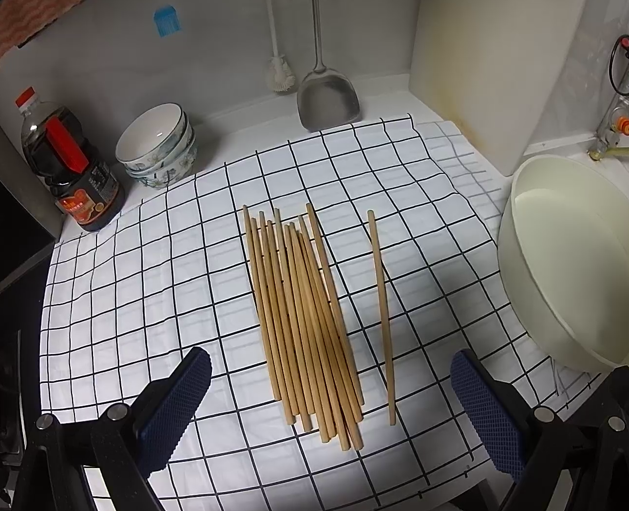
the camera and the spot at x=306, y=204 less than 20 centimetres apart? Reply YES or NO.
NO
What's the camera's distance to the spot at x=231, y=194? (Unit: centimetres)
~38.4 centimetres
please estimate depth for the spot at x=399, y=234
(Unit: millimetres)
~337 millimetres
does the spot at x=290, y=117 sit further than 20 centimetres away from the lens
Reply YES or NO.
YES
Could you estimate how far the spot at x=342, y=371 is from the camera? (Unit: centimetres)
~26.3 centimetres
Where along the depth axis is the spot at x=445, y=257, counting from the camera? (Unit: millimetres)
~316 millimetres
